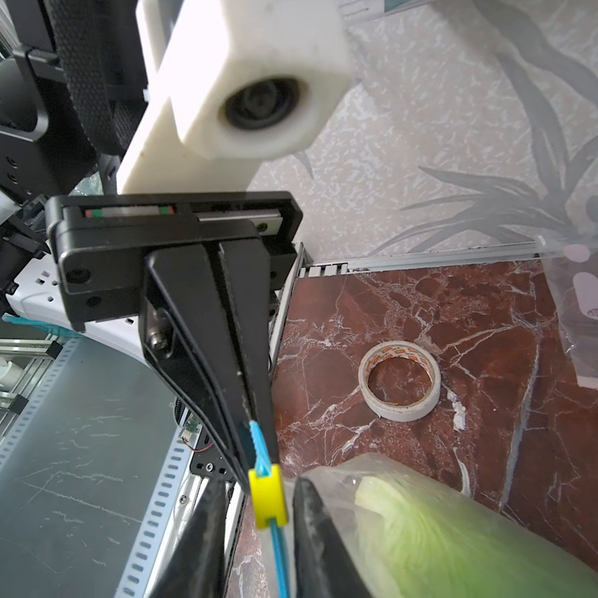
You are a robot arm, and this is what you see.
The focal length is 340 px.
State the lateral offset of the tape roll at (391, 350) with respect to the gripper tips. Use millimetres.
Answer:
176 mm right
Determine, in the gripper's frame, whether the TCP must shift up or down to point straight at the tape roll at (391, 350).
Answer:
down
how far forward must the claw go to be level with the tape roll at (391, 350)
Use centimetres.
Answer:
30.9 cm
